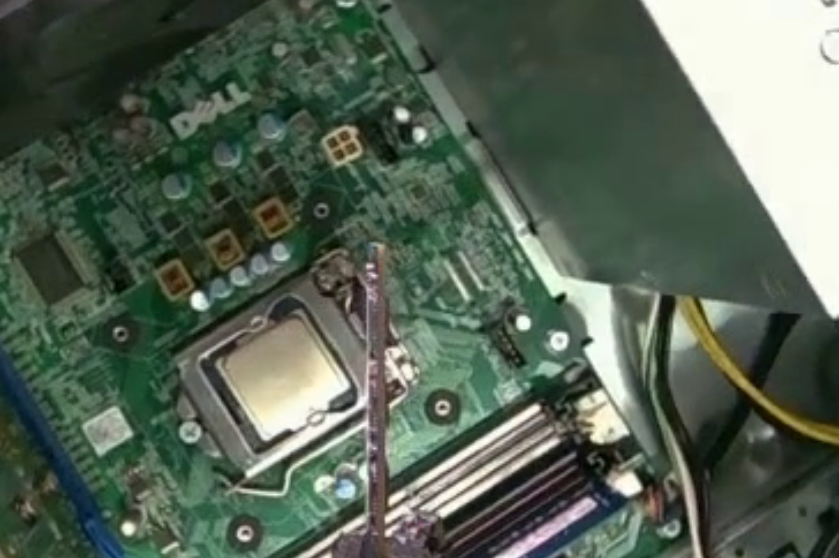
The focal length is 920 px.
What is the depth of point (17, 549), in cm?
22.6
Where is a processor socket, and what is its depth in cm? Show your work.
Pixel: (273, 376)
Opposite edges: (204, 423), (353, 330)
Span in pixels = sqrt((353 - 204)**2 + (423 - 330)**2) = 176 px
Physical span ~ 5.5 cm
Distance from the camera = focal length * physical span / span in pixels = 920 * 5.5 / 176 = 28.8 cm
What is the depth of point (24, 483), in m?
0.252
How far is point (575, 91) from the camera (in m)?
0.209
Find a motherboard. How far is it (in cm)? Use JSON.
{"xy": [74, 363], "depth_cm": 29.0}
